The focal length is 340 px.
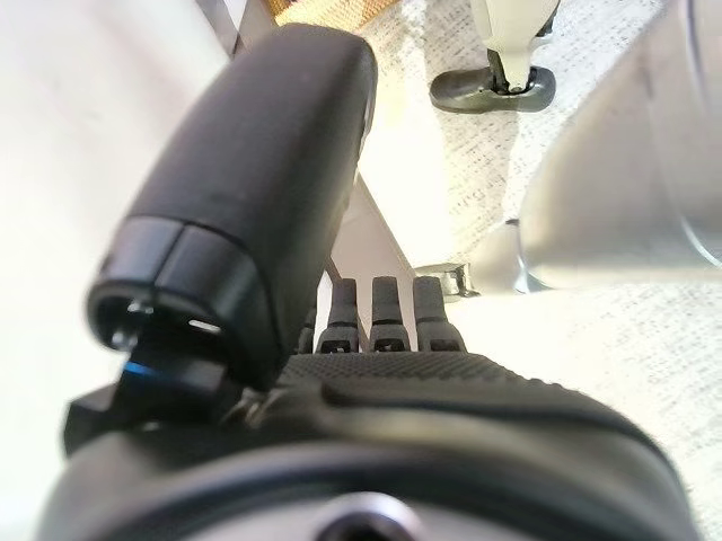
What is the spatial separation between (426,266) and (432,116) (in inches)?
10.89

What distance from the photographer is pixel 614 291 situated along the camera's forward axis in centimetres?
54.0

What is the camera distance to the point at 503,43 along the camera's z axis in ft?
1.491

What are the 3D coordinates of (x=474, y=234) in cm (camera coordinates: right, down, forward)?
(25.0, -6.0, 60.5)

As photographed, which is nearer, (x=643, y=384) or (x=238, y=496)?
(x=238, y=496)

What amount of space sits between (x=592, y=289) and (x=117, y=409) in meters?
0.669

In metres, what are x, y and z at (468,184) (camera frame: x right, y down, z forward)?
(0.241, -0.151, 0.607)

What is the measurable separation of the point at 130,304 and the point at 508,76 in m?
0.626

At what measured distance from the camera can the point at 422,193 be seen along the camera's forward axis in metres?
0.633

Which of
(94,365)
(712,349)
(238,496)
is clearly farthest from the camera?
(712,349)

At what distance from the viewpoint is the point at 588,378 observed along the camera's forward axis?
55.6cm

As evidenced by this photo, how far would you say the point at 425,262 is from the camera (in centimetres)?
63.2

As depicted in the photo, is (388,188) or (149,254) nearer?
(149,254)

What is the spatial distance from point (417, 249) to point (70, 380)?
1.748 ft

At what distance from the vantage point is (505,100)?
56.1 cm

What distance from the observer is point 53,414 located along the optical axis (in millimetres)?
278

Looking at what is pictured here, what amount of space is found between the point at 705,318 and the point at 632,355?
11.5cm

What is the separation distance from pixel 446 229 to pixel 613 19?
1.386ft

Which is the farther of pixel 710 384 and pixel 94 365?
pixel 710 384

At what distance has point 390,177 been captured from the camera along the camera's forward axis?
65.2 cm

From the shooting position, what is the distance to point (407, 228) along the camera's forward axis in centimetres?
64.2

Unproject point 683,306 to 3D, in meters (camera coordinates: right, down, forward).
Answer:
(0.535, 0.057, 0.514)

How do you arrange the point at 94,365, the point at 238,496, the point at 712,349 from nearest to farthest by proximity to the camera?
the point at 238,496, the point at 94,365, the point at 712,349
